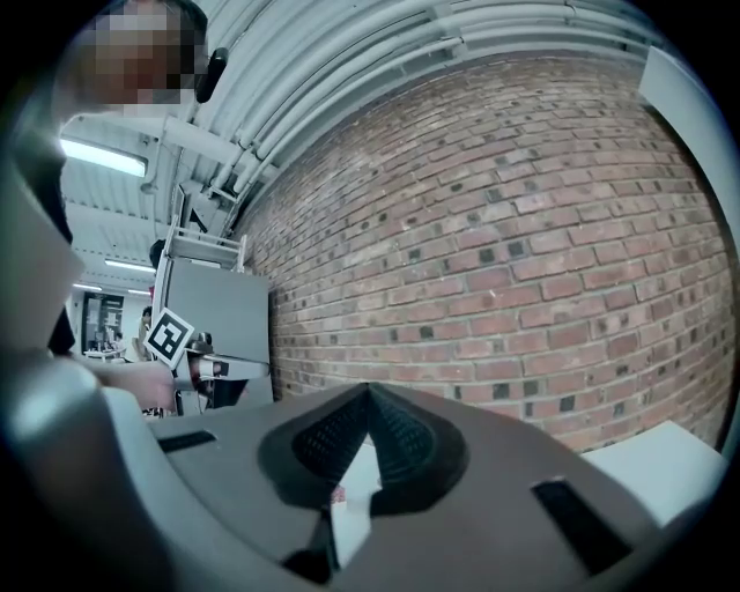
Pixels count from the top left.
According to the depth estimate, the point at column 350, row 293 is 64.2 cm from the camera.
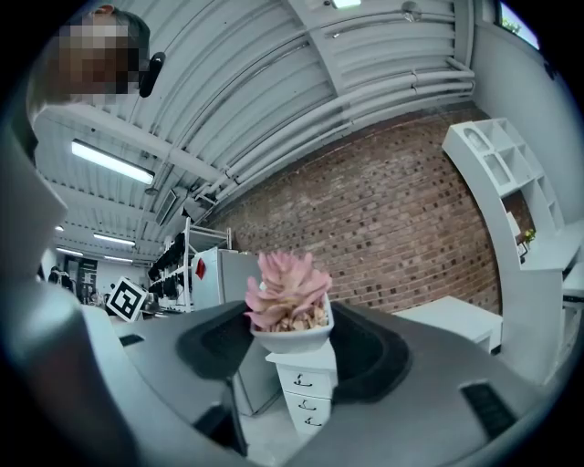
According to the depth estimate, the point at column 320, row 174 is 141.1 cm from the camera.
